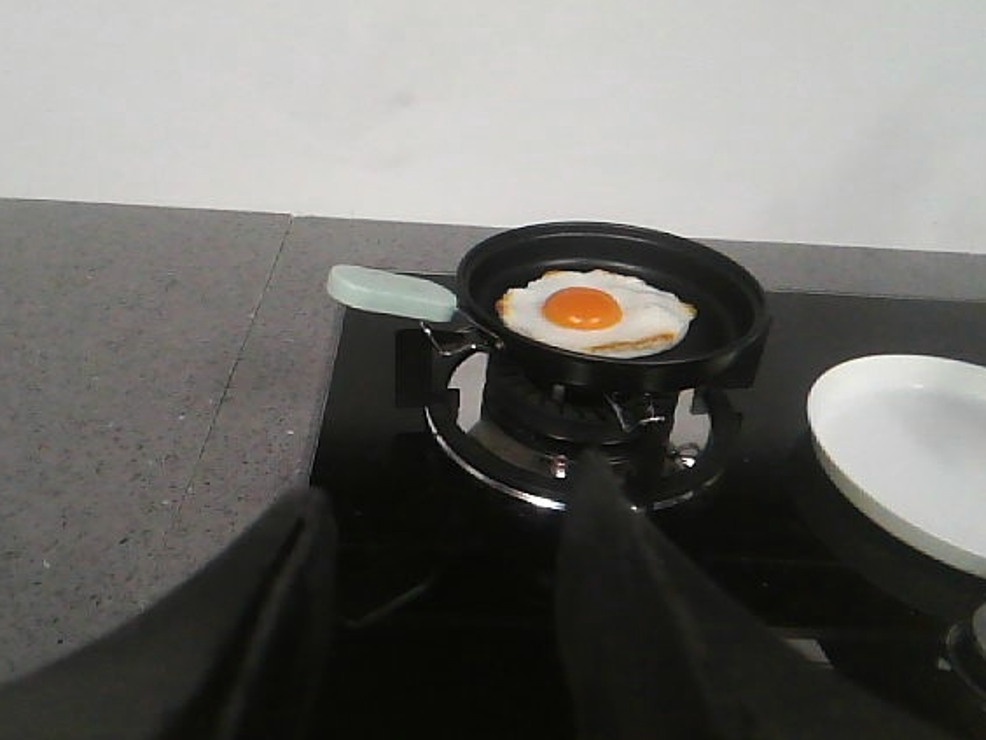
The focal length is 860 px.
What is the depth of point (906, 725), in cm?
6.7
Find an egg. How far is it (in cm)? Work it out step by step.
Location: (598, 312)
Endpoints: (499, 302), (690, 322)
Apparent size = √((690 - 499)² + (322 - 302)²) = 192 px
Actual size ≈ 10.3 cm
Distance from the camera = focal length × actual size / apparent size = 860 × 10.3 / 192 = 46.1 cm
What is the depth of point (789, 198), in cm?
72.6
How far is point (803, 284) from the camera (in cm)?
67.8
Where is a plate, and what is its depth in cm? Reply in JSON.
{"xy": [913, 431], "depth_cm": 50.6}
